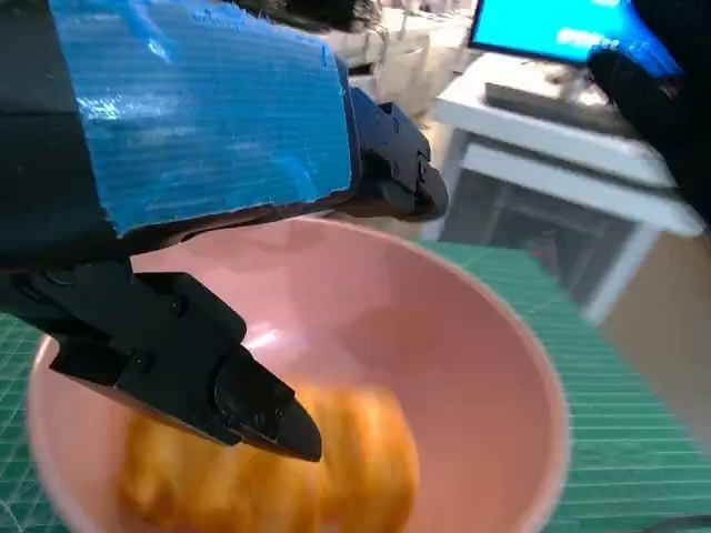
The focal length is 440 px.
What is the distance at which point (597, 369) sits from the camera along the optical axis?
0.350 m

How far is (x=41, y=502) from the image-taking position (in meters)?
0.191

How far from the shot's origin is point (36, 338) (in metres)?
0.269

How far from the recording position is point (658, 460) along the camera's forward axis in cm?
28.0

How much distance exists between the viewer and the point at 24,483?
0.643 ft

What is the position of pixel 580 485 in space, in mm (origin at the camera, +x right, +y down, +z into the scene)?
(132, 126, 252)

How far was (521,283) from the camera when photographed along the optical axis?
449 millimetres

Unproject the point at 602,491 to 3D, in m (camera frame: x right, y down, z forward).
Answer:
(0.145, 0.130, 0.252)

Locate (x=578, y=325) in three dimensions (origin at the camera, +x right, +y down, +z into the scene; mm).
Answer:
(207, 52, 401)

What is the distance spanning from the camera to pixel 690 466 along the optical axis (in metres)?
0.280

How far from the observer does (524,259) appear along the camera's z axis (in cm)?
50.1

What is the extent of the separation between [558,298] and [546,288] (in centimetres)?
1.8

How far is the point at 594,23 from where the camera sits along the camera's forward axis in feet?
3.095
